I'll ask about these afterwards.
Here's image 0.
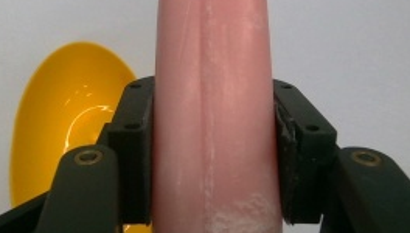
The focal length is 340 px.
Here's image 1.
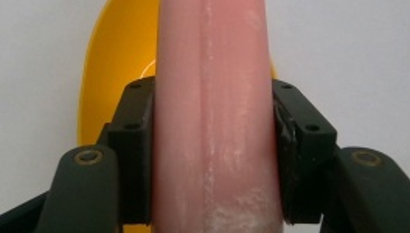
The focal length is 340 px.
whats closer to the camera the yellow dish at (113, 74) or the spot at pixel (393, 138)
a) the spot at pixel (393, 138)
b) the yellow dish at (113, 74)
b)
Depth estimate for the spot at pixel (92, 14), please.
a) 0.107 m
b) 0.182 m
b)
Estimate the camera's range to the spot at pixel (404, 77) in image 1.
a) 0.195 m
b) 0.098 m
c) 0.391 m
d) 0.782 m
a)
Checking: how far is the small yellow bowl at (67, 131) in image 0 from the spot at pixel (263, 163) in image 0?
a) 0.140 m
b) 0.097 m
a)
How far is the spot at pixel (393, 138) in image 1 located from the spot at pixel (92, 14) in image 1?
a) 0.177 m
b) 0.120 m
a)
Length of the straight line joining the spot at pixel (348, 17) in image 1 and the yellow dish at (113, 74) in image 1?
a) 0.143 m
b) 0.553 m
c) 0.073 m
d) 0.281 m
a)
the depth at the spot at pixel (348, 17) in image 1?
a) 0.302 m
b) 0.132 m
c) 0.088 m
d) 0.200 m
d)
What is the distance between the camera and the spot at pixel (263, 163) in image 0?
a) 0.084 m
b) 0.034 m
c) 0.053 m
a)
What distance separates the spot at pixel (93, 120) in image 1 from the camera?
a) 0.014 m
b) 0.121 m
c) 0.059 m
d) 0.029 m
b)
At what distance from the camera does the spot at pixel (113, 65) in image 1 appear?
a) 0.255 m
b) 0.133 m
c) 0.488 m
b)
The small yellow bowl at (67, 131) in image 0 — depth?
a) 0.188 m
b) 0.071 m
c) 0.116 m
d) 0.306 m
a)
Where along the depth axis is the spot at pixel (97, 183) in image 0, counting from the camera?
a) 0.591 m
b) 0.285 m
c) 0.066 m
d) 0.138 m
c)
